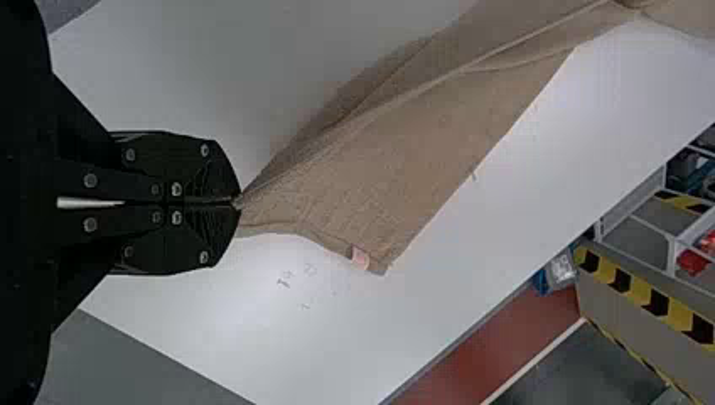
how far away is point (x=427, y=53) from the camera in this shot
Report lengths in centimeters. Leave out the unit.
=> 35.9
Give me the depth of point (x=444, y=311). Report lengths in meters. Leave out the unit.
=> 0.546
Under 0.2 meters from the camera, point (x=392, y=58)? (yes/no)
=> No.
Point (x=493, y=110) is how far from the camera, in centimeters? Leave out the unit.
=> 41.0
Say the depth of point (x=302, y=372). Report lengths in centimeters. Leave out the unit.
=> 47.5
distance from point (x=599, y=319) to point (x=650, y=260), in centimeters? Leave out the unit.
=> 68.8
